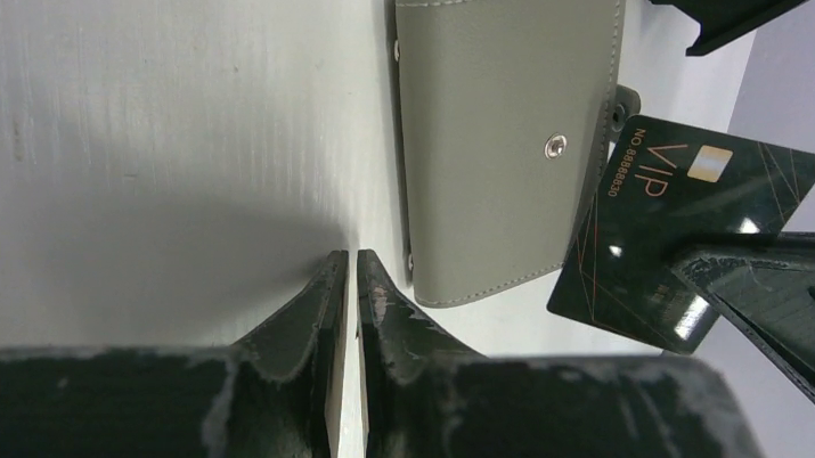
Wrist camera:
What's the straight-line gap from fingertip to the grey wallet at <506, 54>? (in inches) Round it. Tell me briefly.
The grey wallet at <506, 54> sits 3 inches from the gripper's fingertips.
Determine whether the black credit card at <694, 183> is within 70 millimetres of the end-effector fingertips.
no
